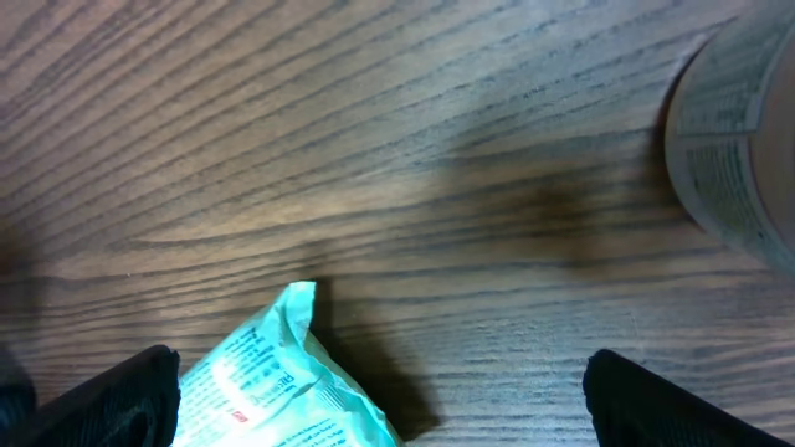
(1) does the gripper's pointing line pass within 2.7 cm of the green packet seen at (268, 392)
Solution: No
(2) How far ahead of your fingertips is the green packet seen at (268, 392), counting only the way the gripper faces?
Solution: 2.3 cm
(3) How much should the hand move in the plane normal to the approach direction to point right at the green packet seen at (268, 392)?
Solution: 4.1 cm left, then 3.4 cm down
